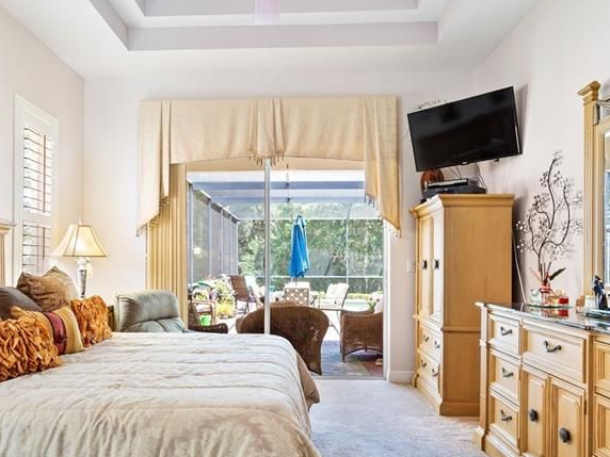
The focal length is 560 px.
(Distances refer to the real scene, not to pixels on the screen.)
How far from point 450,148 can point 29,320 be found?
3.60 m

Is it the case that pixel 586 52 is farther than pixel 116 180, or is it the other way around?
pixel 116 180

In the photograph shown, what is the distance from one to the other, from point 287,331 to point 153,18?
2.78 m

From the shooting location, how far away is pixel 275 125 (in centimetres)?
527

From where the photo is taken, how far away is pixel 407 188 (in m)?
5.38

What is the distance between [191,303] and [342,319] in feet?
4.97

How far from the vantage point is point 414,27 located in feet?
15.8

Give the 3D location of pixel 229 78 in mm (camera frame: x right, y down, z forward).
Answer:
(-716, -1395, 5330)

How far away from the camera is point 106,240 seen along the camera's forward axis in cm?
529

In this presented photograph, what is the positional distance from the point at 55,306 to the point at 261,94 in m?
3.03

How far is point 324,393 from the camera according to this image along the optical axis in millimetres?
4772

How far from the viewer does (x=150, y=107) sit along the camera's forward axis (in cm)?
530

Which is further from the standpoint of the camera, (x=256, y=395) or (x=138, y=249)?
(x=138, y=249)

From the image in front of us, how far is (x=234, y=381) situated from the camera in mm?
2068

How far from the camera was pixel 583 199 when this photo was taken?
131 inches

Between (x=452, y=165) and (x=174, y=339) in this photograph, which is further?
(x=452, y=165)

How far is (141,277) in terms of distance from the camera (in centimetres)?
528

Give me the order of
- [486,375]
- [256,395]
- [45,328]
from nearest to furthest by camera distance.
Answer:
[256,395], [45,328], [486,375]

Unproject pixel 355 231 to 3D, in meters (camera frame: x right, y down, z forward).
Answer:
(0.49, 0.04, 5.63)

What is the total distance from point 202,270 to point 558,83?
11.2ft

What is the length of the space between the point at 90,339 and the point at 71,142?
2653 mm

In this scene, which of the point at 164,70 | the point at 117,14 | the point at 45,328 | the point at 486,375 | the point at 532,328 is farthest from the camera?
the point at 164,70

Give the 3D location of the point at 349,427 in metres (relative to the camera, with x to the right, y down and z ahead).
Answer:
(0.29, 1.36, 3.78)
